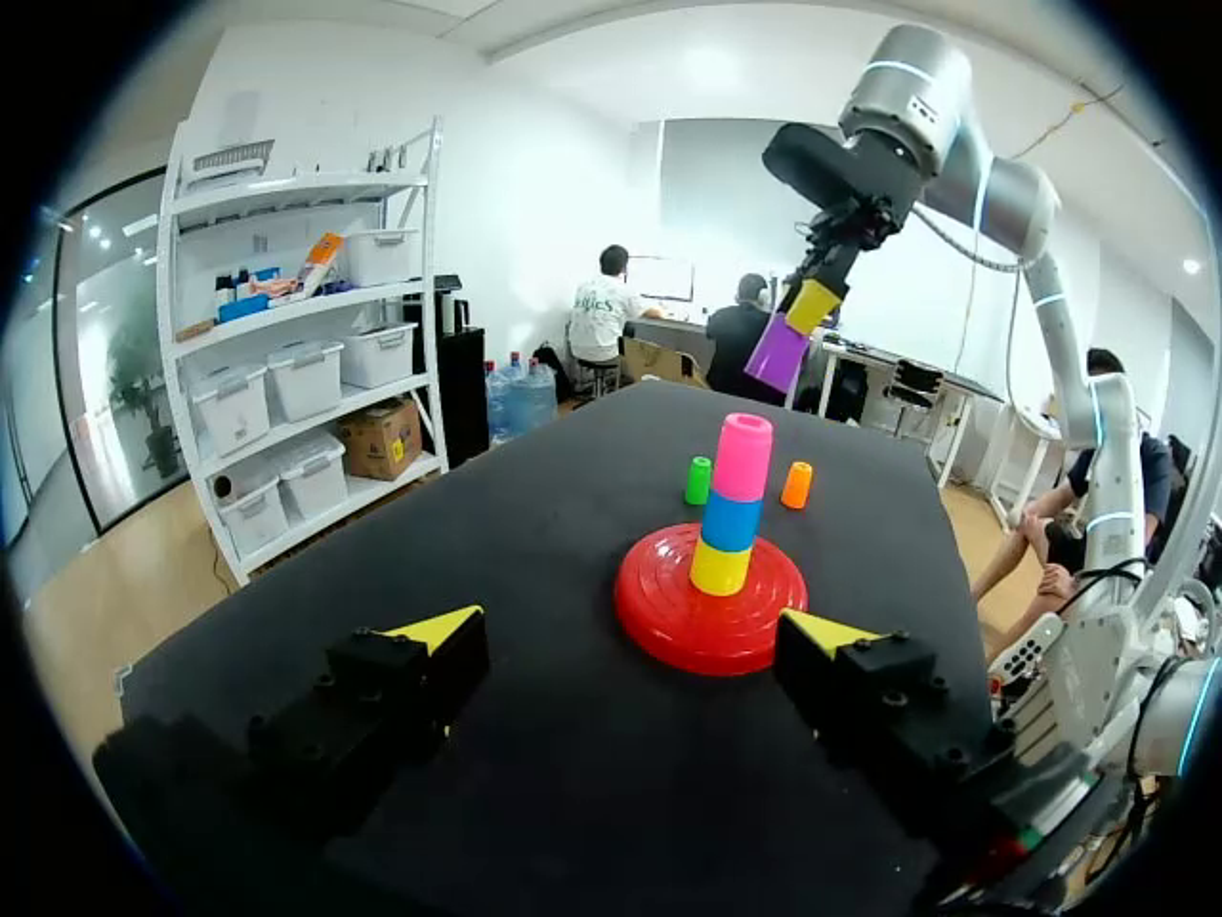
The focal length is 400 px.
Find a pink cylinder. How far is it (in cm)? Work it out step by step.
Location: (745, 447)
Edge pixels: (716, 453), (769, 461)
Size in pixels = sqrt((769 - 716)^2 + (461 - 453)^2) = 54 px
Actual size ≈ 3.7 cm
Distance from the camera = focal length * actual size / size in pixels = 400 * 3.7 / 54 = 27.4 cm
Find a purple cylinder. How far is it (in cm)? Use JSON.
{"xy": [774, 363], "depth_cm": 26.8}
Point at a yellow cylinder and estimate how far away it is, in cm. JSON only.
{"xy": [718, 572], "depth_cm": 30.7}
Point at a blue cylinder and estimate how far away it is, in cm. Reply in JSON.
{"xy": [732, 524], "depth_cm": 28.6}
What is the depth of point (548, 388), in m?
2.13
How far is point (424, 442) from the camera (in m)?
1.72
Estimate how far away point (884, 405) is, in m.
2.44
